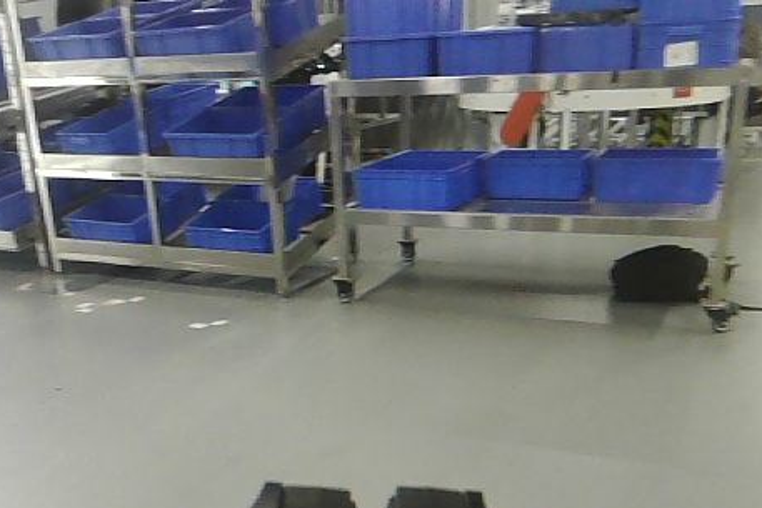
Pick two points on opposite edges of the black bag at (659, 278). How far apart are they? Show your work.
Real size ≈ 20.3 cm
Endpoints: (659, 247), (659, 302)
Apparent size = 302 − 247 = 55 px
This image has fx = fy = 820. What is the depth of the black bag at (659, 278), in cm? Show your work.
Distance = focal length × real size ÷ apparent size = 820 × 20.3 ÷ 55 = 302.7 cm
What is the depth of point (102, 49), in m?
3.39
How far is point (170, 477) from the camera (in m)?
2.00
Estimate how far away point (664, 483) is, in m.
1.88
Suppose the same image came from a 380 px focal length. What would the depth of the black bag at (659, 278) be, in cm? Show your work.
Distance = focal length × real size ÷ apparent size = 380 × 20.3 ÷ 55 = 140.3 cm
